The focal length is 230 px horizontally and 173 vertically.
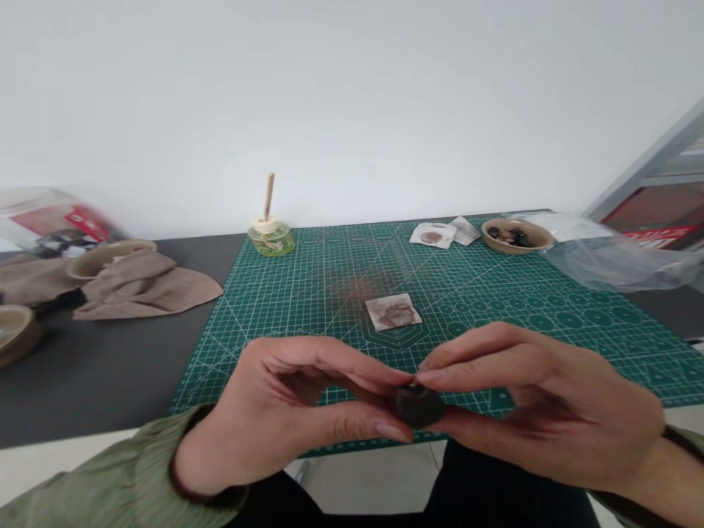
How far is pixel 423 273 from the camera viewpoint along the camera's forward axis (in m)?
0.373

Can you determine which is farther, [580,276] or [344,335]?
[580,276]

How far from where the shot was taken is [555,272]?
1.193 ft

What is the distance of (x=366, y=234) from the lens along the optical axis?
1.538 ft

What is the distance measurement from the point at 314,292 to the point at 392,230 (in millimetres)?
241

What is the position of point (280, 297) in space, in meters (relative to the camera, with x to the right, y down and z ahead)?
(-0.107, 0.066, 0.345)

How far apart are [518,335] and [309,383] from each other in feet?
0.460

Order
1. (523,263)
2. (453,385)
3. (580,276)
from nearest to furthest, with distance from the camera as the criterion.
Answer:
(453,385), (580,276), (523,263)

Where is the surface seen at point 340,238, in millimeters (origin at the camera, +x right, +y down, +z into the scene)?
(-22, -68, 459)

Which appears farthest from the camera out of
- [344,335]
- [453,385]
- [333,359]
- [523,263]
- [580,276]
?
[523,263]

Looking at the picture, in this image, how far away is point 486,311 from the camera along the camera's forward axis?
309 mm

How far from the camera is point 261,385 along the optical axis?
0.425 ft

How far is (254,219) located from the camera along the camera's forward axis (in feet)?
1.264

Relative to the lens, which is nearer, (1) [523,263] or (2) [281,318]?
(2) [281,318]

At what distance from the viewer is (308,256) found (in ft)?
1.372

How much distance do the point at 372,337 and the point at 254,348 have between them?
175 millimetres

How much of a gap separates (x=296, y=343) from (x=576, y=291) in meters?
0.418

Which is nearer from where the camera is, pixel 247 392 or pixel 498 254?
pixel 247 392

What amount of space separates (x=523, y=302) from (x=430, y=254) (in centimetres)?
16.9

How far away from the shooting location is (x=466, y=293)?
0.335 m

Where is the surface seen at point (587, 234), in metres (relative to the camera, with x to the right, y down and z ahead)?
(0.407, -0.067, 0.379)

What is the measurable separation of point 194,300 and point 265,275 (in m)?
0.107

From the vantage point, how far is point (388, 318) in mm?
305
